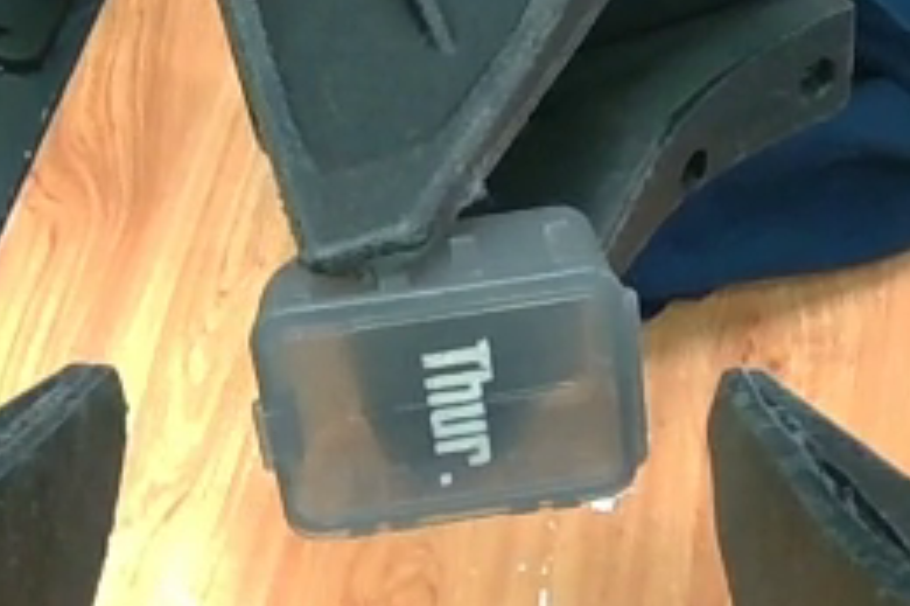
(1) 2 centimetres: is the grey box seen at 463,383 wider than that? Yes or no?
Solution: yes
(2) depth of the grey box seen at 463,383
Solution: 14.1 centimetres
